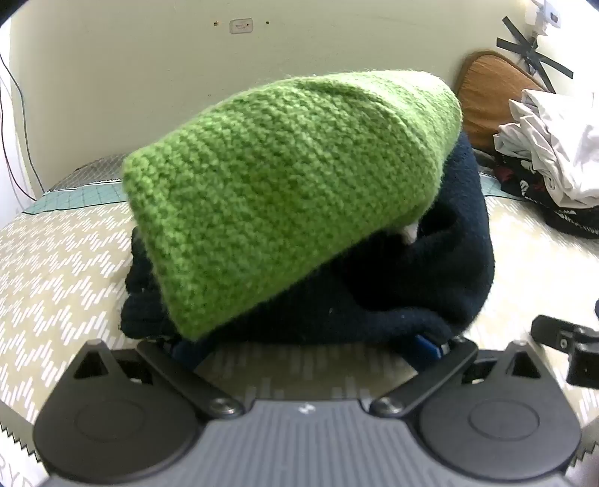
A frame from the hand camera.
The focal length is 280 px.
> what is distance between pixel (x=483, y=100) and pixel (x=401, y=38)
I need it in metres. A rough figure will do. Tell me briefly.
In the real scene, pixel (x=483, y=100) and pixel (x=401, y=38) are separated by 0.16 metres, point to point.
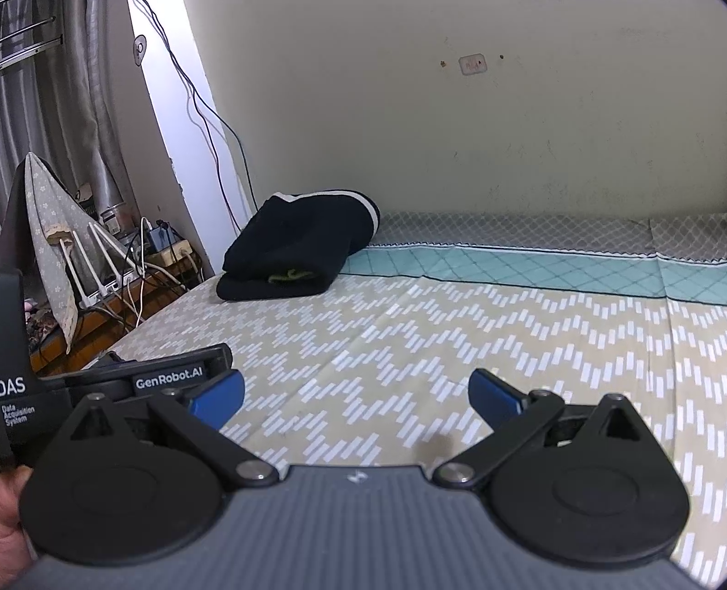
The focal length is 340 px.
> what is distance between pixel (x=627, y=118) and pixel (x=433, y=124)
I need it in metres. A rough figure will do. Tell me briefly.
In the real scene, pixel (x=627, y=118) and pixel (x=433, y=124) are separated by 0.25 metres, point to point.
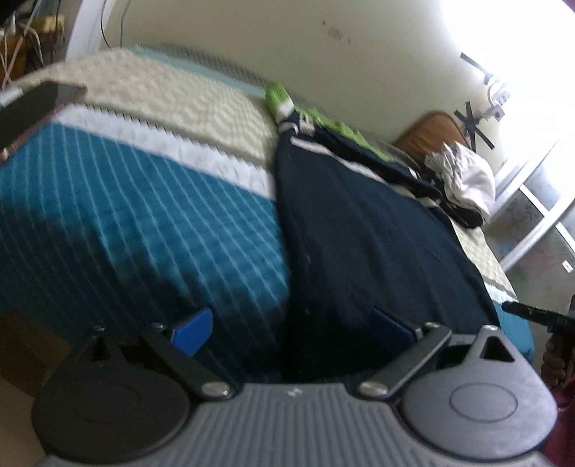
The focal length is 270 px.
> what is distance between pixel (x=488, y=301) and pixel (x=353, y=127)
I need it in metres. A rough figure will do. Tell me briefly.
In the real scene, pixel (x=488, y=301) and pixel (x=353, y=127) are separated by 0.55 metres, point to point.
